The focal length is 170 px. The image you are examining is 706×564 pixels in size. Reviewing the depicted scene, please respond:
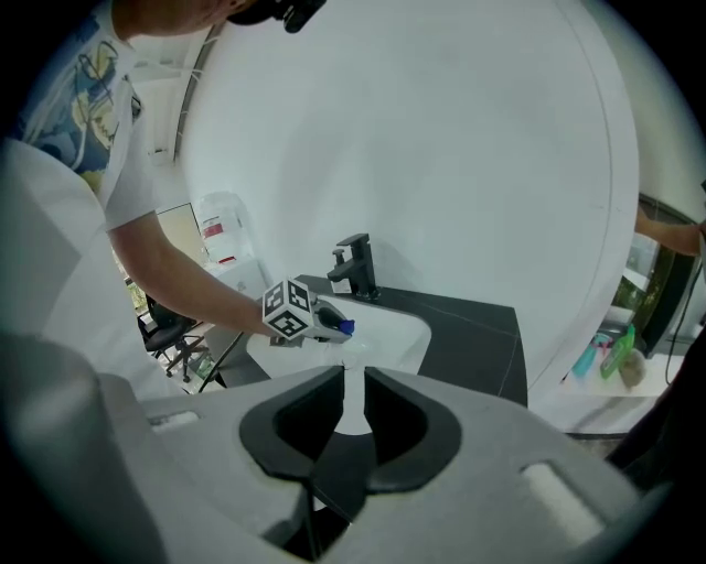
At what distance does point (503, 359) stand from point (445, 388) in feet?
0.913

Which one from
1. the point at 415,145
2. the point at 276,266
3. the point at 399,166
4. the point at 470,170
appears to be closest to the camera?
the point at 470,170

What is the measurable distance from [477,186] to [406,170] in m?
0.165

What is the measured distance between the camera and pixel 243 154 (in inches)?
24.51

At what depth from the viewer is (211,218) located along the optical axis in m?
0.732

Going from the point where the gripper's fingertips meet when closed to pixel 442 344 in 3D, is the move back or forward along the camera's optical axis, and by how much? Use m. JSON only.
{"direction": "forward", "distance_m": 0.186}

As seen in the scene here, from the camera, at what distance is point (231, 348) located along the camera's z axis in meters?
0.361

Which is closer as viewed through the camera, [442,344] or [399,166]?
[442,344]

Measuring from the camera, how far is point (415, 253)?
428mm

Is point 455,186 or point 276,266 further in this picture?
point 276,266

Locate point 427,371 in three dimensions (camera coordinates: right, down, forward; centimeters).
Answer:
(12.2, 15.1, 24.9)

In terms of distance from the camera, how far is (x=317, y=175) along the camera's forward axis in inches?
18.72

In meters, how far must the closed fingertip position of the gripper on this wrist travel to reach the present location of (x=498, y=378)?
0.271

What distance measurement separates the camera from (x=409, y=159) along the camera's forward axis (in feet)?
1.078

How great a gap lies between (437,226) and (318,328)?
357mm

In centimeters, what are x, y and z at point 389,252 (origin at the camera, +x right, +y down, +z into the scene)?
(10.0, -8.5, 46.8)

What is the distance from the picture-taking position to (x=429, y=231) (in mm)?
383

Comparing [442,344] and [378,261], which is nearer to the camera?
[442,344]

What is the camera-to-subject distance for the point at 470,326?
311 millimetres

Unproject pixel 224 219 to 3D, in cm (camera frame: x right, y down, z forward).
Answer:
(-74.8, -36.0, 78.3)

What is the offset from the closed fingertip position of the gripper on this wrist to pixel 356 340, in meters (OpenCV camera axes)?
(0.012, 0.111, 0.346)

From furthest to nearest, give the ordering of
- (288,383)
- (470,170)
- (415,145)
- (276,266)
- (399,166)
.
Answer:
(276,266)
(399,166)
(415,145)
(470,170)
(288,383)

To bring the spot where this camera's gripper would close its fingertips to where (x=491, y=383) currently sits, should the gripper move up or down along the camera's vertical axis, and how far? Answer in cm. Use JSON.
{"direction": "down", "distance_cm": 10.5}

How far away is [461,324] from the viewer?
0.324 metres

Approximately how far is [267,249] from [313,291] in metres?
0.451

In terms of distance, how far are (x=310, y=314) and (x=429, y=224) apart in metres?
0.340

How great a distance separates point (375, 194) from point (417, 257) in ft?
0.664
